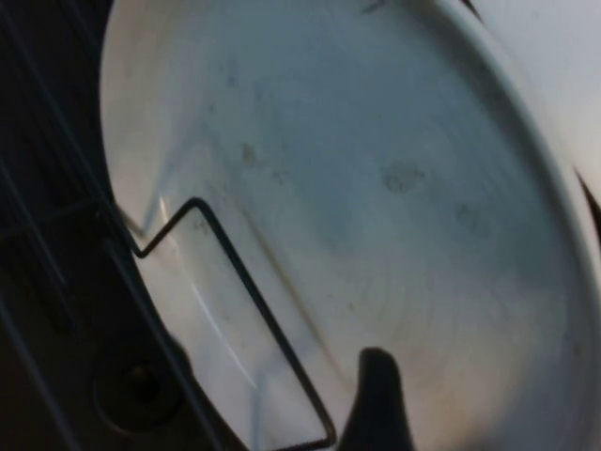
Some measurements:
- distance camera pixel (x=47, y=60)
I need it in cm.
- 28.6 cm
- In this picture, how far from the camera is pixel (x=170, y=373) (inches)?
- 10.4 in
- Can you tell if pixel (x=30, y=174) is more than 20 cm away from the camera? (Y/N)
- Y
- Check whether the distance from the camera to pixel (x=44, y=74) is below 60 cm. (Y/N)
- Y
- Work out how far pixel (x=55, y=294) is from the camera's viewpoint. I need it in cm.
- 25.3 cm
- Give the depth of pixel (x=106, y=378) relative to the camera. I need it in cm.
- 25.0 cm
